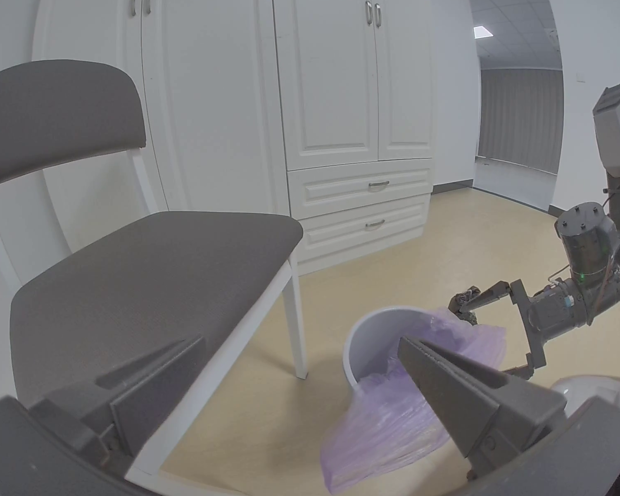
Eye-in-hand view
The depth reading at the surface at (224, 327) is 6.2 inches.
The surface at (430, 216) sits 56.6 inches from the camera.
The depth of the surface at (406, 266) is 37.2 inches.
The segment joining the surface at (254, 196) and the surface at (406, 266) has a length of 28.7 inches.
